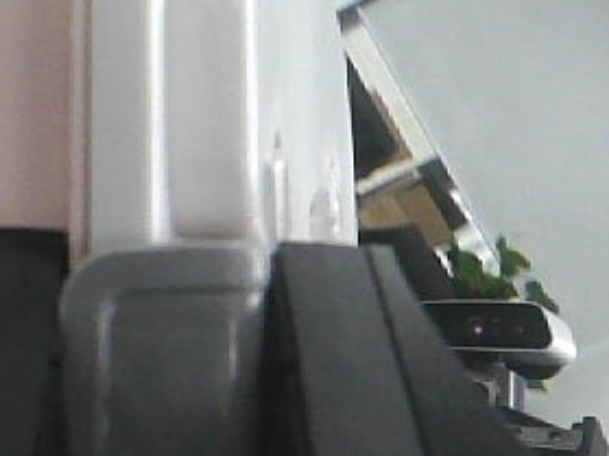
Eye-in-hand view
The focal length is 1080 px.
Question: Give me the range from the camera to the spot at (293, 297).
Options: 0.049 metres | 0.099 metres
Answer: 0.099 metres

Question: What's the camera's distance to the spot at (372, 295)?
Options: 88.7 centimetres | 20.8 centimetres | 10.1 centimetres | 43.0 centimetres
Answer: 10.1 centimetres

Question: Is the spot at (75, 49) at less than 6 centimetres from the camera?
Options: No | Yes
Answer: No

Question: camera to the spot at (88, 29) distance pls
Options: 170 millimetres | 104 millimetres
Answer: 104 millimetres

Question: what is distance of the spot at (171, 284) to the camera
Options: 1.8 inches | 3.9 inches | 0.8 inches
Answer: 3.9 inches

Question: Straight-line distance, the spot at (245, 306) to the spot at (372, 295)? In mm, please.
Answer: 12 millimetres

